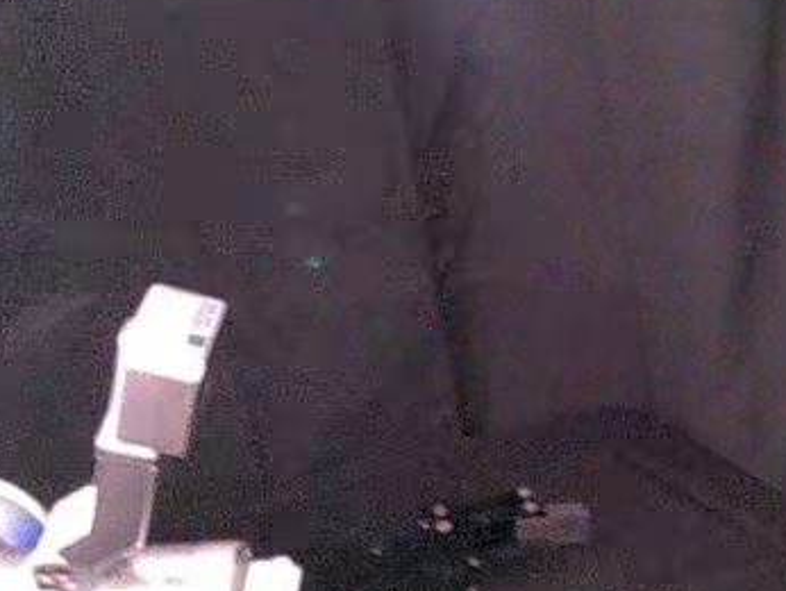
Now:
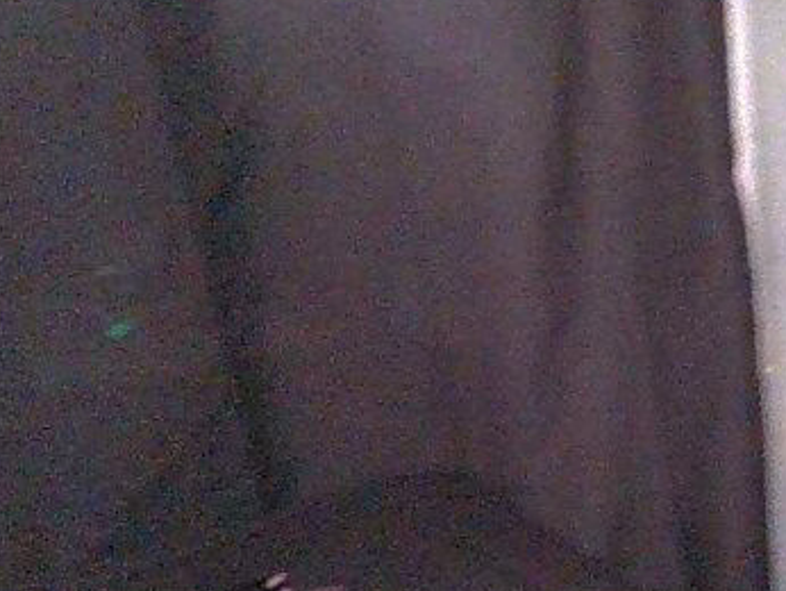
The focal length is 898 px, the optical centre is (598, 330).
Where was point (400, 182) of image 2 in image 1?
[602, 121]
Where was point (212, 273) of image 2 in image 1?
[424, 208]
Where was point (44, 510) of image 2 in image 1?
[274, 423]
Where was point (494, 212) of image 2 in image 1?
[691, 152]
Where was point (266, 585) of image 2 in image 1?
[518, 495]
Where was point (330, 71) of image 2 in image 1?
[539, 10]
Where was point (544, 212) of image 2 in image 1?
[741, 152]
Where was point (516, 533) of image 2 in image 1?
[711, 469]
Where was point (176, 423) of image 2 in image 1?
[388, 349]
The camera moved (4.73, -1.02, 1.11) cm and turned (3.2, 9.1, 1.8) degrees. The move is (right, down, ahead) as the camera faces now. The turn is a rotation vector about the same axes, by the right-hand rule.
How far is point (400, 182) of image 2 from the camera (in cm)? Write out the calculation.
Match in image 1: (602, 121)
Lens distortion: small
With the camera's turn undone = (602, 121) rotated by (-3.2, -9.1, -1.8) degrees = (453, 173)
Disparity in x = 453 - 400 = 53 px
Pixels from centre = 453 - 598 = -145 px
Depth = (focal length * move right - pixels from centre * move ahead) / disparity = (898 * 4.73 - (-145) * 1.11) / 53 = (4247.54 - (-160.95)) / 53 = 4408.49 / 53 = 83.2 cm
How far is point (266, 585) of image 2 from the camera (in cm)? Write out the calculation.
Match in image 1: (518, 495)
Lens distortion: small
With the camera's turn undone = (518, 495) rotated by (-3.2, -9.1, -1.8) degrees = (375, 558)
Disparity in x = 375 - 266 = 109 px
Pixels from centre = 375 - 598 = -223 px
Depth = (focal length * move right - pixels from centre * move ahead) / disparity = (898 * 4.73 - (-223) * 1.11) / 109 = (4247.54 - (-247.53)) / 109 = 4495.07 / 109 = 41.2 cm
